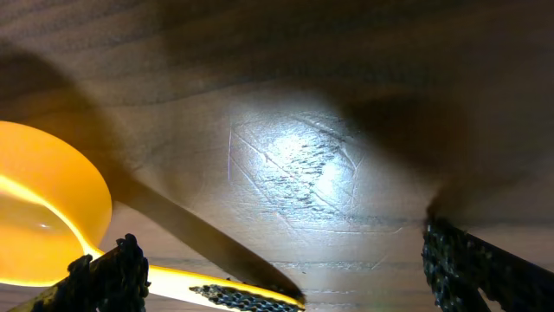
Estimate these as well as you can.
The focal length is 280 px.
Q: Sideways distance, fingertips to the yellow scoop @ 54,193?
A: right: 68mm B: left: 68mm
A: B
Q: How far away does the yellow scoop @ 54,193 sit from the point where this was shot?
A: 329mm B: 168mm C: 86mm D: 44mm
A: C
